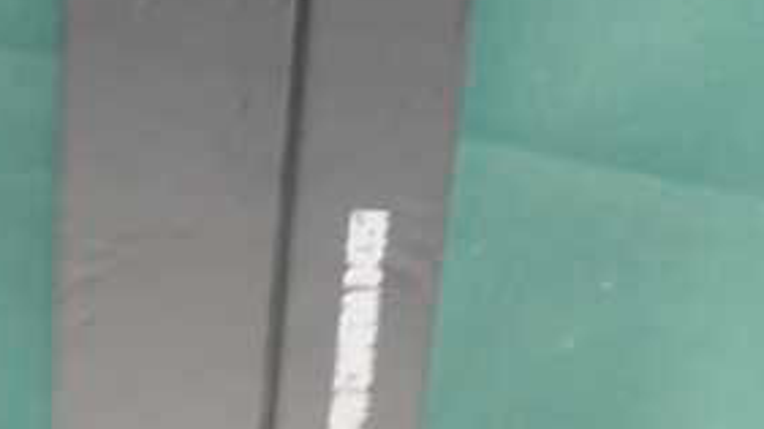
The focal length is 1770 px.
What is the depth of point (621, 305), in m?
0.329
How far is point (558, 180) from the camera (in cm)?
32.0
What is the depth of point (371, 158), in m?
0.227
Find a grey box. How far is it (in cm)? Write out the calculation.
Position in the image: (270, 245)
Opposite edges: (55, 251), (438, 261)
Size in the image = sqrt((438 - 55)^2 + (261 - 251)^2) = 383 px
True size ≈ 5.1 cm
Distance from the camera = focal length * true size / size in the image = 1770 * 5.1 / 383 = 23.6 cm
